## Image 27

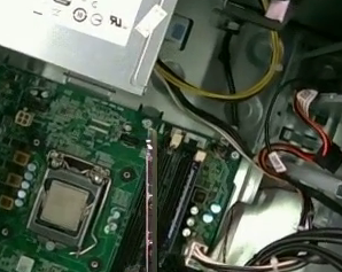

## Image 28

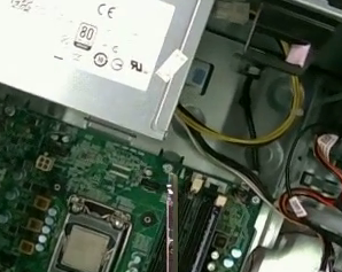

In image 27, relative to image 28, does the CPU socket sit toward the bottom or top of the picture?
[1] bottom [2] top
2
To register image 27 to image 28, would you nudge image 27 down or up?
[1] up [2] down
2
